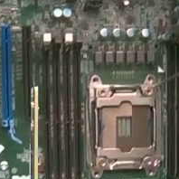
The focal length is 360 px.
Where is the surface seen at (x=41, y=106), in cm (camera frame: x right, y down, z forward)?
(-4.8, 1.7, 35.2)

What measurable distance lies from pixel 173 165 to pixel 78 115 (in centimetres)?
11.0

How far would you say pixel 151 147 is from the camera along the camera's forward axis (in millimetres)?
372

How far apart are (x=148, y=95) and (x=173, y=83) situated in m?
0.029

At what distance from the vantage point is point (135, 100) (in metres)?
0.369

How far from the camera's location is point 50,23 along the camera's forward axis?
35.8cm

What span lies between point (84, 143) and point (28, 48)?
0.358 feet

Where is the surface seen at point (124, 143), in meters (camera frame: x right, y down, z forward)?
(0.034, 0.054, 0.367)

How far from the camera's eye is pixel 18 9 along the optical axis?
1.150 ft

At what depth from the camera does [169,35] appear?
1.258 ft

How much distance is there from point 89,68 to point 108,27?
4.4 centimetres

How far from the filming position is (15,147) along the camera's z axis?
0.345 metres

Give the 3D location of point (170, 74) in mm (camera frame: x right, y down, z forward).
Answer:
(79, -14, 383)

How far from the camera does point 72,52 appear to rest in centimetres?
35.9

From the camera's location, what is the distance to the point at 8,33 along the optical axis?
1.104ft

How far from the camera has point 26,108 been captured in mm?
340

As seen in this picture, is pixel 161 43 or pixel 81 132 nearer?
pixel 81 132

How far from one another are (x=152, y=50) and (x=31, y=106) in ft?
0.440

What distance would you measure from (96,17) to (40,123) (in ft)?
0.389
